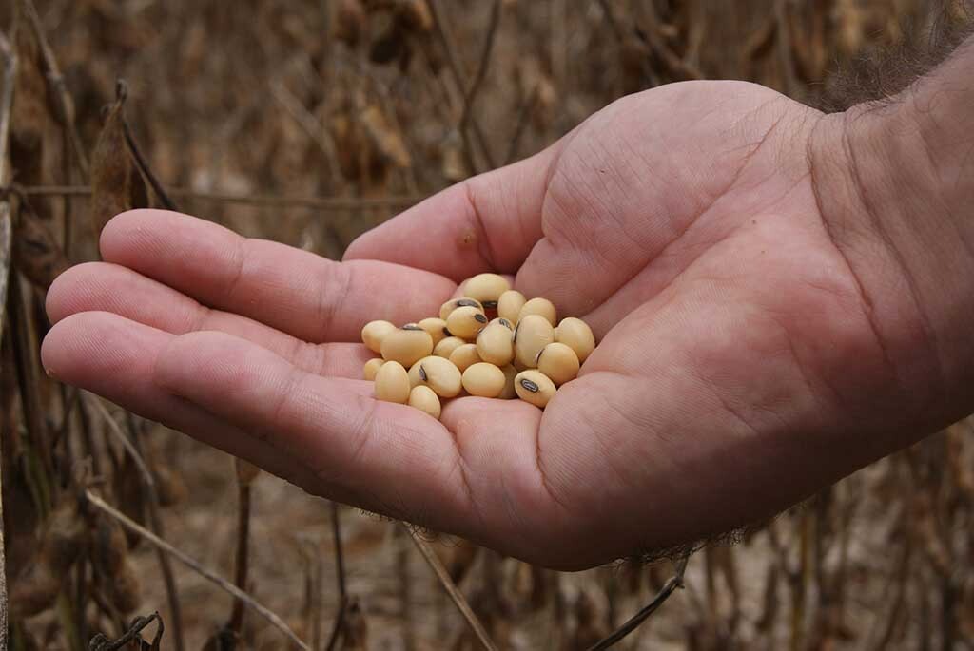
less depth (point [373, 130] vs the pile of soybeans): The pile of soybeans.
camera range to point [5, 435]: 0.332 m.
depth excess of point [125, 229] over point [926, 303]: 0.044 m.
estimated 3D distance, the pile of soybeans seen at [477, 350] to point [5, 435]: 0.105 m.
